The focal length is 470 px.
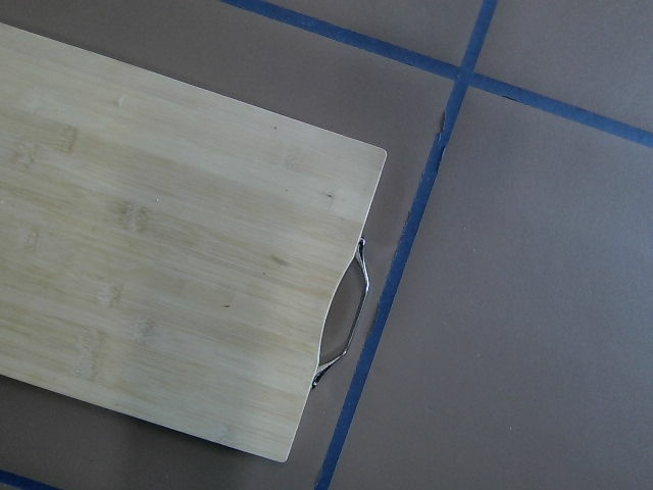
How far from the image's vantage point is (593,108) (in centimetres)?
34.5

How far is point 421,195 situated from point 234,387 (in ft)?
0.638

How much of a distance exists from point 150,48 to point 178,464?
0.306 meters

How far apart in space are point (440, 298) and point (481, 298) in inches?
1.20

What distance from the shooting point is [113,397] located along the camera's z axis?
0.338 m

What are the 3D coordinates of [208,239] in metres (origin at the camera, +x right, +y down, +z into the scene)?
(-0.084, -0.003, 0.333)

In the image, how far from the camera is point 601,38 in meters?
0.342

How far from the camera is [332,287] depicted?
33.6 cm

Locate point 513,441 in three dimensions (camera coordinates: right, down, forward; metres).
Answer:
(0.141, 0.150, 0.357)

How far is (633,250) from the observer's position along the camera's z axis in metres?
0.351

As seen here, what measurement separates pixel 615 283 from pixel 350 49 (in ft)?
0.858

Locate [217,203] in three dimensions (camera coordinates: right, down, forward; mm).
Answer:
(-77, -28, 332)

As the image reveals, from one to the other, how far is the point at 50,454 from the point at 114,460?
1.90 inches

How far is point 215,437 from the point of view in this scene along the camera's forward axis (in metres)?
0.341

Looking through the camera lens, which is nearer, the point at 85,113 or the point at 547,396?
the point at 85,113

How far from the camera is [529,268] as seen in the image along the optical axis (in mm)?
350

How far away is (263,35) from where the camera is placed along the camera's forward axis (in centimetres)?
33.9

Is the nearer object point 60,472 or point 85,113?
point 85,113

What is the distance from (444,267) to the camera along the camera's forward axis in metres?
0.350

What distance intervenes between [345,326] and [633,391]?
0.738 ft
